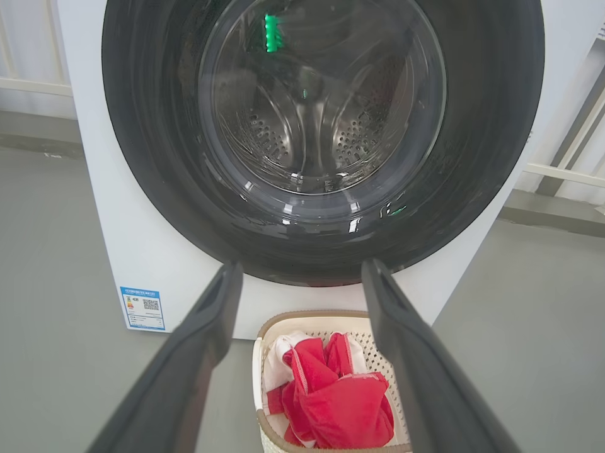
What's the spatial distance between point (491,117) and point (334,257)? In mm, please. 260
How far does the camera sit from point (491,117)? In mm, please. 337
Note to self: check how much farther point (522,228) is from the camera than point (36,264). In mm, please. 684
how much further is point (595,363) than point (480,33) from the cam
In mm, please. 452
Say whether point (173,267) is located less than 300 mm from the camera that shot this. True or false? False.
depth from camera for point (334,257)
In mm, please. 448
